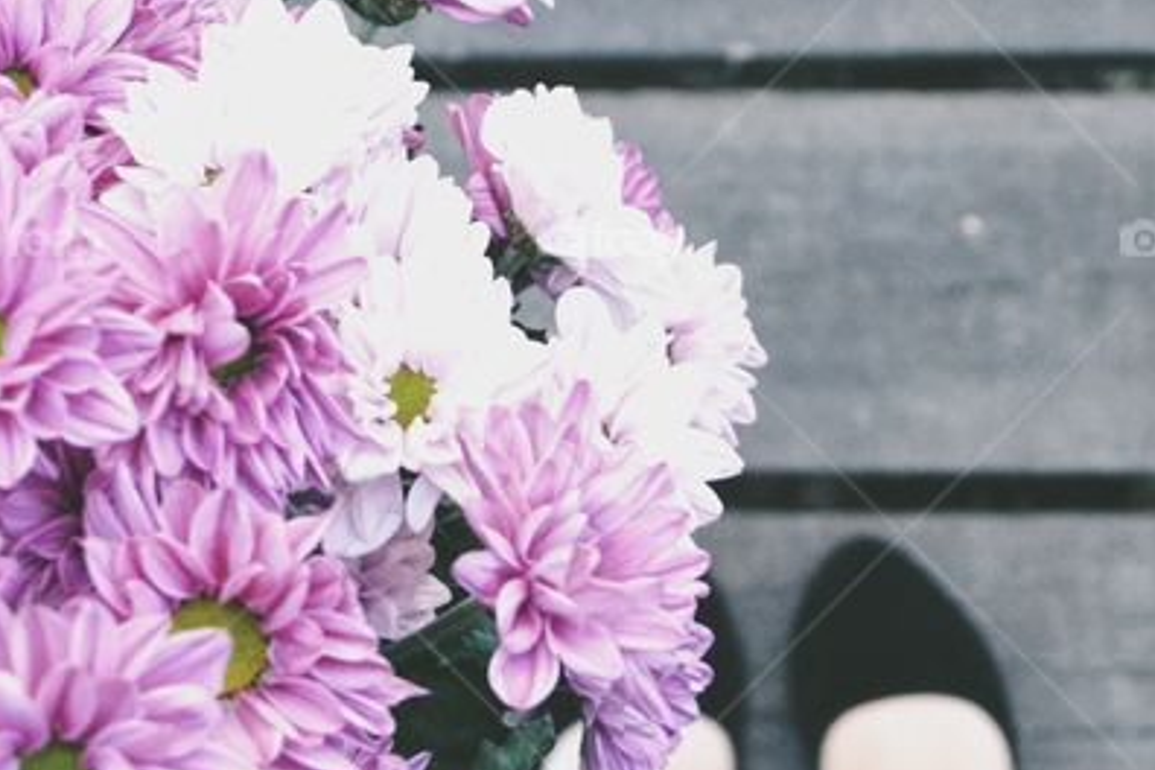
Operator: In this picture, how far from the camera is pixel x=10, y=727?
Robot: It's roughly 41.9 cm from the lens.
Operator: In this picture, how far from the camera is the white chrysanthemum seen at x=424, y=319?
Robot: It's roughly 45.6 cm from the lens.
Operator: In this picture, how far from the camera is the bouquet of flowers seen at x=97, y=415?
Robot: It's roughly 43.0 cm from the lens.
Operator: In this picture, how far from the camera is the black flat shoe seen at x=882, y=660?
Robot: It's roughly 101.3 cm from the lens.
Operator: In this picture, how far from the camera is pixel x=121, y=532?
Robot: It's roughly 43.8 cm from the lens.
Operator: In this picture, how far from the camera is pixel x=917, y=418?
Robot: It's roughly 99.3 cm from the lens.
